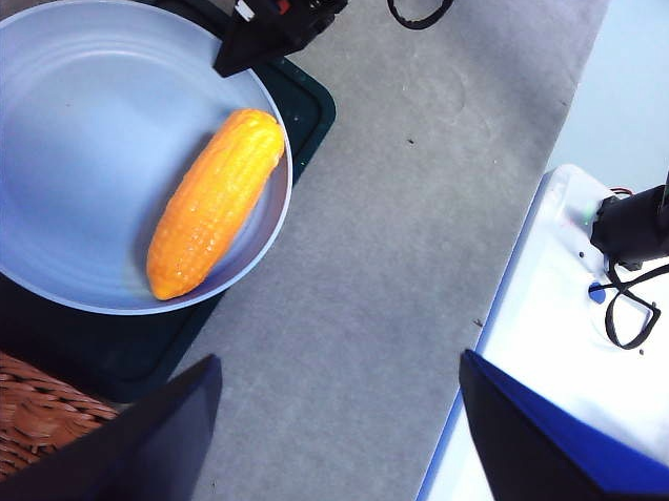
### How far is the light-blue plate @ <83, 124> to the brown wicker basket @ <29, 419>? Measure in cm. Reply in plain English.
I get 18.5 cm.

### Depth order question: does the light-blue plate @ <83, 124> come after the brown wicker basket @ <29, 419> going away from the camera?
yes

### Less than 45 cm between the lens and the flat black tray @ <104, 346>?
yes

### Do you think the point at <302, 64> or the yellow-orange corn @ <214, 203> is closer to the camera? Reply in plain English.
That's the yellow-orange corn @ <214, 203>.

